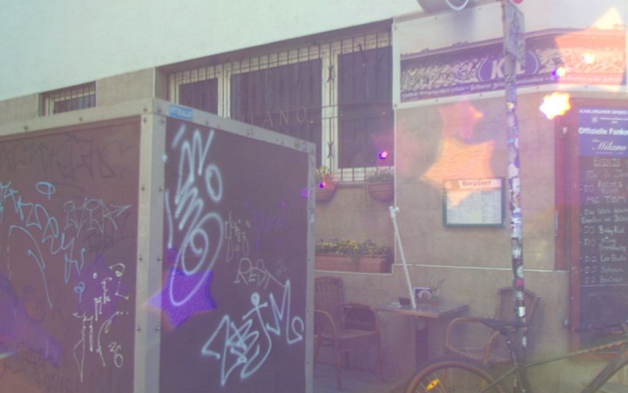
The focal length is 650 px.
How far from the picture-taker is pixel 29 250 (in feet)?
9.30

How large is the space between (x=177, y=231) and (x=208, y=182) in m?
0.30

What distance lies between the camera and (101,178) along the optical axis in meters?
2.63

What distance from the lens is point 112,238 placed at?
2.59m

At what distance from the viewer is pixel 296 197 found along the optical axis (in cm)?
342

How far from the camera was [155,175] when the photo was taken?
2.50 m

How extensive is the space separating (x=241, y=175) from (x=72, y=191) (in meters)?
0.76

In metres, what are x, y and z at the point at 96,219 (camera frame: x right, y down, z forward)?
(-0.92, 0.10, 2.63)

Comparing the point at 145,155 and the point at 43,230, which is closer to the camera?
the point at 145,155

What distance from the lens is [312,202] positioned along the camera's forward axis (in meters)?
3.55

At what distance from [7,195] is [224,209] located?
42.4 inches

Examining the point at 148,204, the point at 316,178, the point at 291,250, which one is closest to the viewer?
the point at 148,204

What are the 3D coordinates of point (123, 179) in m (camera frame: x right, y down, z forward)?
(-0.78, -0.07, 2.58)

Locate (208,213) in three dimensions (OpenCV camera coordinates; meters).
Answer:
(-0.47, 0.07, 2.78)

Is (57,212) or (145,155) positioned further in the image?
(57,212)

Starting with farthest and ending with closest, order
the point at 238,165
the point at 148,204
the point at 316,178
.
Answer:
the point at 316,178 > the point at 238,165 > the point at 148,204

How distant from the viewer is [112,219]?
2596mm

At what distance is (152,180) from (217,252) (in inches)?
18.1

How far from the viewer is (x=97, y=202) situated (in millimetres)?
2640

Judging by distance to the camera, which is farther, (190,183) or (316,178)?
(316,178)

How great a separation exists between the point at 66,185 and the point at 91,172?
148 mm

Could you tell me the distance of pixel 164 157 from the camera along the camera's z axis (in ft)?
8.37

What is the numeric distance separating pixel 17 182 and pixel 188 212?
903 mm
